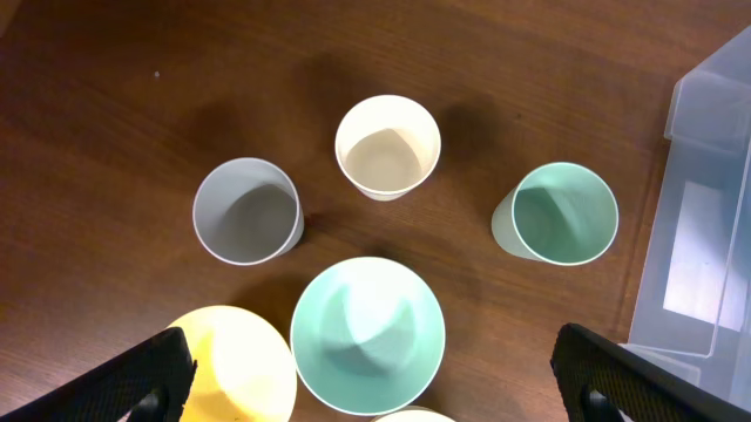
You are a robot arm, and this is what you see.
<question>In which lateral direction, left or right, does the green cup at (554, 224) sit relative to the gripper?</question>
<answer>Should be right.</answer>
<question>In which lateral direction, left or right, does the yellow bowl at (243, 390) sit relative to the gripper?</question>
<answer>Should be left.</answer>
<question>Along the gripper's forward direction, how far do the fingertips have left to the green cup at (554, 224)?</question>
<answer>About 237 millimetres along the axis.</answer>
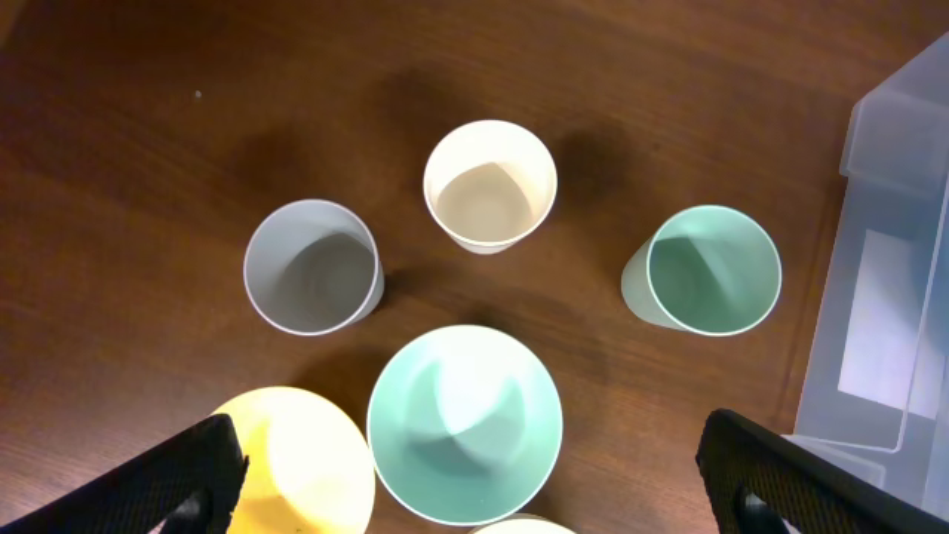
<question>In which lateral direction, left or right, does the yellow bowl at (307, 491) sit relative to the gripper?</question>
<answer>Should be left.</answer>
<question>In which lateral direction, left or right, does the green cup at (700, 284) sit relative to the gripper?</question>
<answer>Should be right.</answer>
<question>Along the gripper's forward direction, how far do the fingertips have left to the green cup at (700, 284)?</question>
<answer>About 237 millimetres along the axis.</answer>
